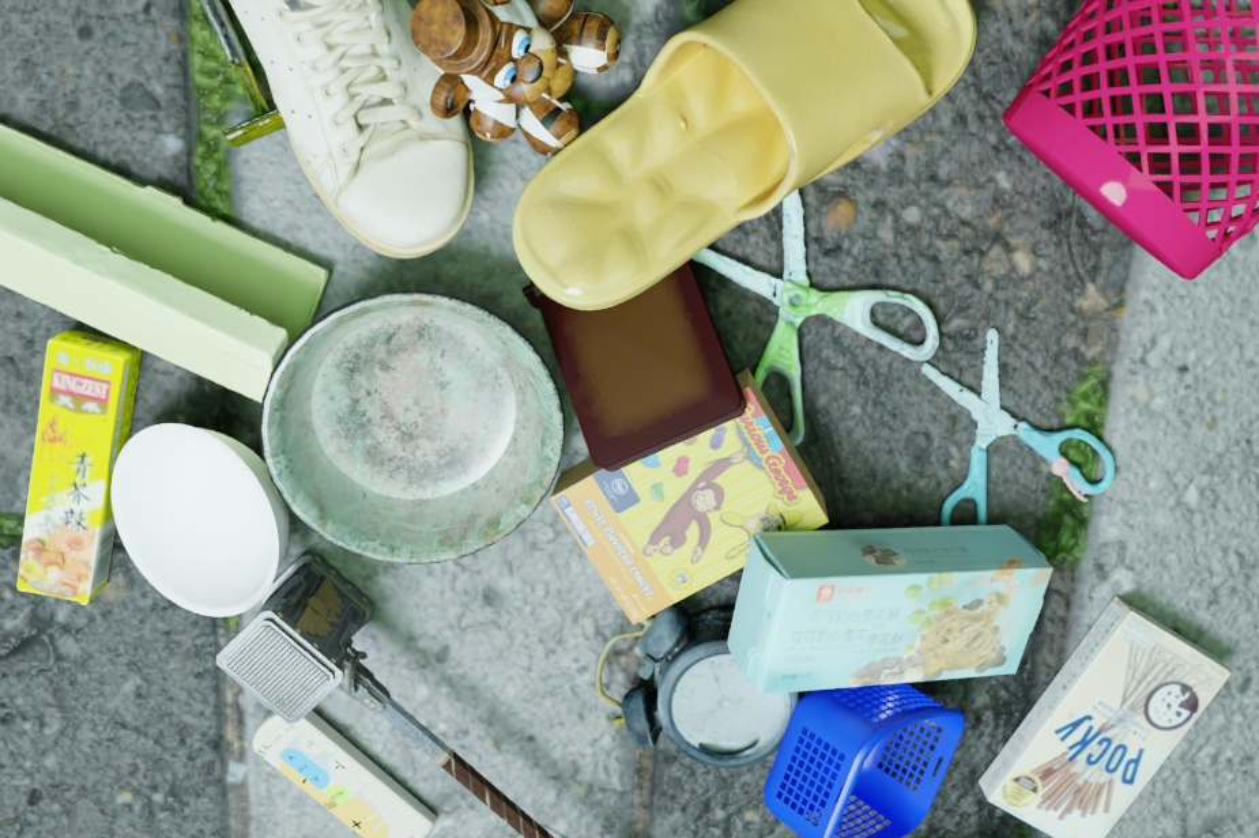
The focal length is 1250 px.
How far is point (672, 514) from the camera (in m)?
0.68
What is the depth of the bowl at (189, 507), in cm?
68.9
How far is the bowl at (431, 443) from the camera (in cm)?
67.6
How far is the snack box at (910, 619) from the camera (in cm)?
69.7
